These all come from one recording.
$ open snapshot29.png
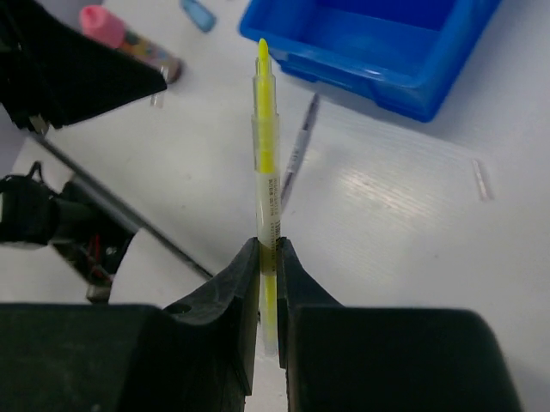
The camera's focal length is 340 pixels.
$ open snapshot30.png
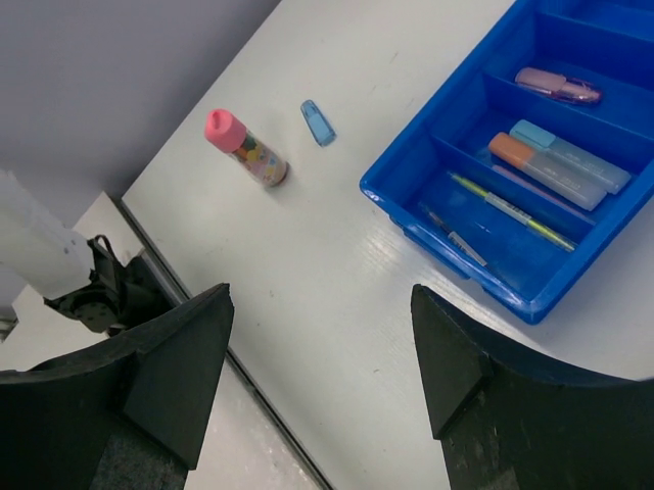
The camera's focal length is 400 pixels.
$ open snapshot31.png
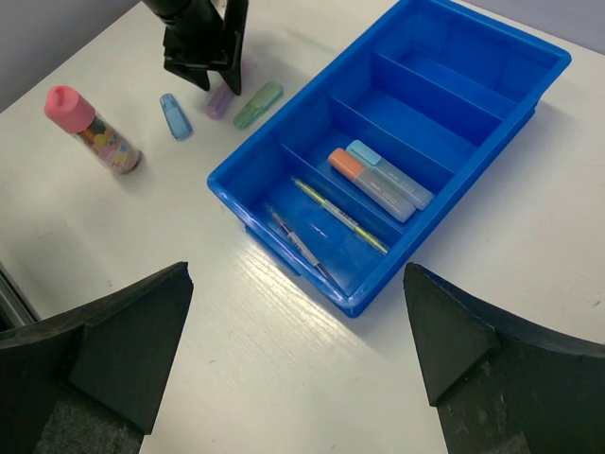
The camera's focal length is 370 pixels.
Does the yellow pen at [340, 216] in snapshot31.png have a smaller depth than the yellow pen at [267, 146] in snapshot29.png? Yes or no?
No
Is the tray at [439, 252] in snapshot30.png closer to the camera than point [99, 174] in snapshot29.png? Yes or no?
Yes
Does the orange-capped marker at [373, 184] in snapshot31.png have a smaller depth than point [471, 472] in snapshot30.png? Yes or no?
No
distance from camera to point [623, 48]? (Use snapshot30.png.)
Approximately 14.3 in
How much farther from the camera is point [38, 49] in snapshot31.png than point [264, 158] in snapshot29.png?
19.6 in
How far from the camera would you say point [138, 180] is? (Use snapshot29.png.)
Approximately 19.4 in
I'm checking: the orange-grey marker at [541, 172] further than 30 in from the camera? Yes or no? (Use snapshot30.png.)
No
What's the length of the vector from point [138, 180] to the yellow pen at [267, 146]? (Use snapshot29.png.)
Approximately 16.8 in
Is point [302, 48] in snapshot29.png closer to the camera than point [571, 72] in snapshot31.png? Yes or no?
Yes
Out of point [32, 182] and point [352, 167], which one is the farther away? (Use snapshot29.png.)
Point [32, 182]
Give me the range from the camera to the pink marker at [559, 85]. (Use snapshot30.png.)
Approximately 15.9 in
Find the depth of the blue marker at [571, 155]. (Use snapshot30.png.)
Approximately 14.7 in
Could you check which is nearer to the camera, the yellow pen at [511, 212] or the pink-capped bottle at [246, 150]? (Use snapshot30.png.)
The yellow pen
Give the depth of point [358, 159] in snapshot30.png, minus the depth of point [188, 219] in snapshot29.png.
2.8 in
